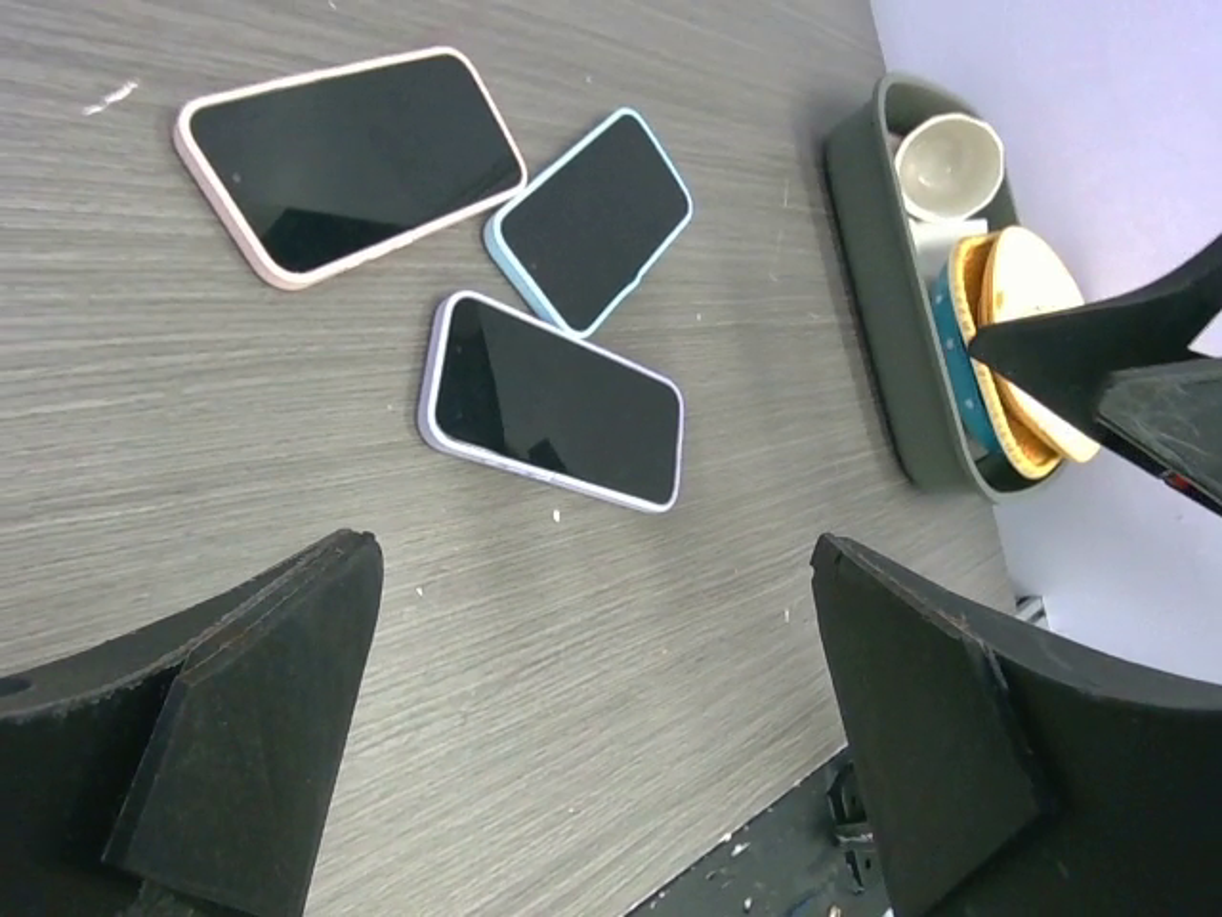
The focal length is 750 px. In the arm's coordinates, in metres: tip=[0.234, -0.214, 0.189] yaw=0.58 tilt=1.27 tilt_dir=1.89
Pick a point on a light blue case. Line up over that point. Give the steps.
Light blue case: at (493, 239)
Spot straight below the gripper: (290, 616)
Offset right in the image ≈ 0.067 m
Offset up in the image ≈ 0.179 m
Image right, in the arm's axes = (cos(yaw), sin(yaw)) = (cos(0.58), sin(0.58)) = (0.836, 0.548)
Image up, in the arm's axes = (-sin(yaw), cos(yaw)) = (-0.548, 0.836)
Move = offset right × image right + offset up × image up = 0.067 × (0.836, 0.548) + 0.179 × (-0.548, 0.836) = (-0.042, 0.186) m
Target = tip + move = (0.234, -0.214) + (-0.042, 0.186) = (0.192, -0.028) m
Distance to move = √((-0.042)² + 0.186²) = 0.191 m
Already lined up (within 0.02 m)? 0.191 ≥ 0.02, so no
